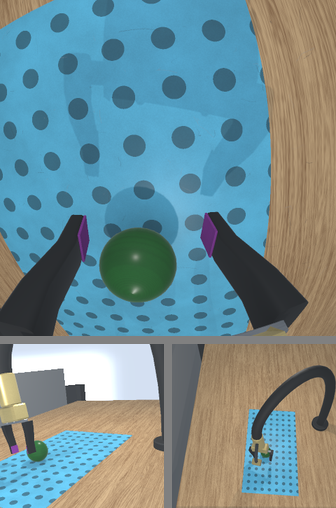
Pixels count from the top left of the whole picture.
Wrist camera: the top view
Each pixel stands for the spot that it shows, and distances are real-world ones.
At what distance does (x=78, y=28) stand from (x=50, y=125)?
0.075m

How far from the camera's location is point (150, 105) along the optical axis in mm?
139

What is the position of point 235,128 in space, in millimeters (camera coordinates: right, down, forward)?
(46, -27, 143)

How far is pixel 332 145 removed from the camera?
0.145m

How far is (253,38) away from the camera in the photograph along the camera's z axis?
0.399ft

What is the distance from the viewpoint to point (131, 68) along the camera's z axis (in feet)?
0.428

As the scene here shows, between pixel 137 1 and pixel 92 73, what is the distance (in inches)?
2.34

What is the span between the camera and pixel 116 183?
158mm

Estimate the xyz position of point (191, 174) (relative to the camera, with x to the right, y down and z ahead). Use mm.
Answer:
(17, 4, 154)

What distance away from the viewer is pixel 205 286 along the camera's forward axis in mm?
193

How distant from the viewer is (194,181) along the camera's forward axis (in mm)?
156

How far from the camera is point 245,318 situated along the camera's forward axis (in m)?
0.216

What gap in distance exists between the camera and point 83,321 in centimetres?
22.9

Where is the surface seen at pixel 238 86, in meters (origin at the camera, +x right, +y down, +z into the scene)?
(0.048, -0.053, 0.133)
